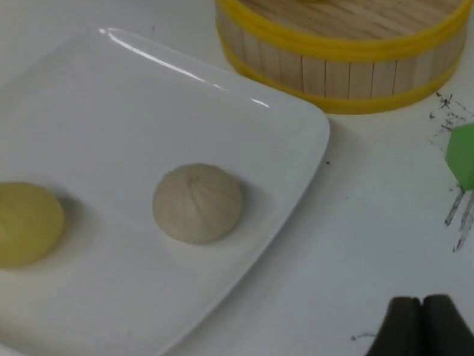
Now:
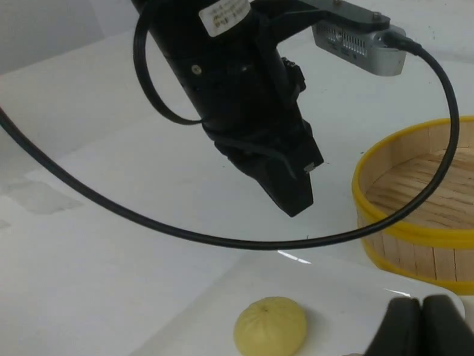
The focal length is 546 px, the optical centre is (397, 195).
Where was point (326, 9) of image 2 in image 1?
moved
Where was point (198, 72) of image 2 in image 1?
moved
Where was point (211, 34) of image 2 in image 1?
moved
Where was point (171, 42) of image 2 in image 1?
moved
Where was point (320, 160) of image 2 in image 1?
moved
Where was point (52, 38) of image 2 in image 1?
out of view
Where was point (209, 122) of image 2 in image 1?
moved
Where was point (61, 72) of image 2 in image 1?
out of view
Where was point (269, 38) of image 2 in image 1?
moved
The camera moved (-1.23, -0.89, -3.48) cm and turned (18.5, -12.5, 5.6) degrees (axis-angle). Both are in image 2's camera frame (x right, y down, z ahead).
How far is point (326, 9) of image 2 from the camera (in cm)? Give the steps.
Match in image 1: it moved, so can't triangulate
Depth ~ 34.1 cm
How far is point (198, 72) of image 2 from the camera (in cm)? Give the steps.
Match in image 1: it moved, so can't triangulate
Depth ~ 30.5 cm
